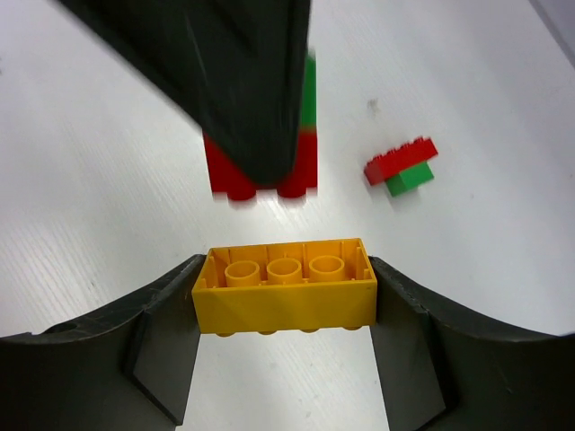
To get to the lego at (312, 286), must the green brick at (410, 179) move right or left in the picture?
left
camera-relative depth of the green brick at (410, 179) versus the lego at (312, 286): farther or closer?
farther
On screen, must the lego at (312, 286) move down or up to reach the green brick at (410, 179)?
up
